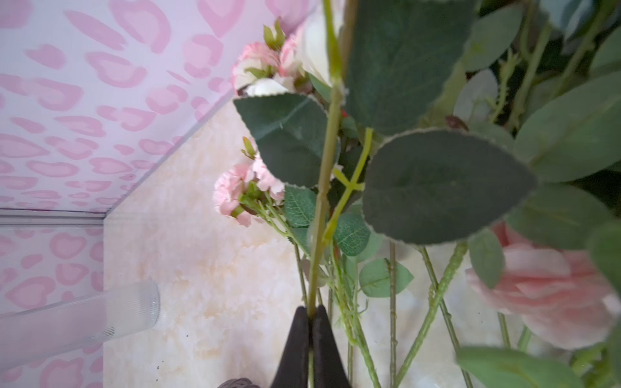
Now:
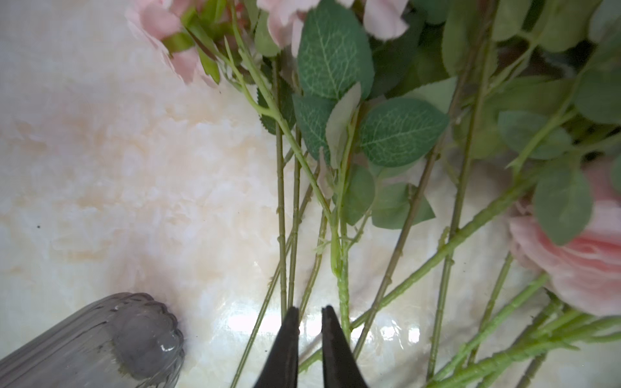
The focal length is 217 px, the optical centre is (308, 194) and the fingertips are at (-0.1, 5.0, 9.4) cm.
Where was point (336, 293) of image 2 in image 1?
[362, 361]
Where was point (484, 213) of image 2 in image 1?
[447, 270]
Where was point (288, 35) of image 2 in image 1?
[284, 193]
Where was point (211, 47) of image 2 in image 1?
[254, 205]
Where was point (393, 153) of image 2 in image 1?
[352, 246]
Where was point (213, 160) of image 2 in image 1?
[271, 267]
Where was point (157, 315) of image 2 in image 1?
out of view
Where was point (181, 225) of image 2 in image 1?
[260, 319]
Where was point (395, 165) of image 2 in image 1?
[355, 254]
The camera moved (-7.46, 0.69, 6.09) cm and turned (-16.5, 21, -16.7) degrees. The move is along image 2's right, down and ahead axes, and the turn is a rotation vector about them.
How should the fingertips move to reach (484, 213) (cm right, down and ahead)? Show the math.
Same point in image 1: (447, 270)
Lens distortion: small
Without the rotation = (447, 270) rotated by (16.5, -21, 16.7) degrees = (335, 219)
Parallax in x = 335 − 484 = -149 px
Pixels from centre = 335 − 308 = 27 px
Depth = (focal length × move right − pixels from centre × move ahead) ÷ parallax = (217 × (-7.46) − 27 × 6.09) ÷ (-149) = (-1618.82 − 164.43) ÷ (-149) = -1783.25 ÷ (-149) = 12.0 cm
Right of the camera = (x − centre x) × depth ÷ focal length = (484 − 308) × 12.0 ÷ 217 = 9.7 cm
Down from the camera = (y − centre y) × depth ÷ focal length = (213 − 194) × 12.0 ÷ 217 = 1.1 cm
From the fingertips = (right, down, depth) − fingertips = (9.7, 1.1, 12.0) − (-0.1, 5.0, 9.4) = (9.8, -3.9, 2.6) cm
Between the fingers? no
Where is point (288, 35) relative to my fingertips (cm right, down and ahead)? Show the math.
Same point in image 1: (284, 193)
Lens distortion: small
Without the rotation = (284, 193) rotated by (16.5, -21, 16.7) degrees = (205, 103)
Parallax in x = 205 − 288 = -83 px
Pixels from centre = 205 − 308 = -103 px
Depth = (focal length × move right − pixels from centre × move ahead) ÷ parallax = (217 × (-7.46) − (-103) × 6.09) ÷ (-83) = (-1618.82 − (-627.27)) ÷ (-83) = -991.55 ÷ (-83) = 11.9 cm
Right of the camera ≈ -1.1 cm
Down from the camera ≈ -8.2 cm
From the fingertips = (right, down, depth) − fingertips = (-1.1, -8.2, 11.9) − (-0.1, 5.0, 9.4) = (-1.0, -13.2, 2.5) cm
Between the fingers? no
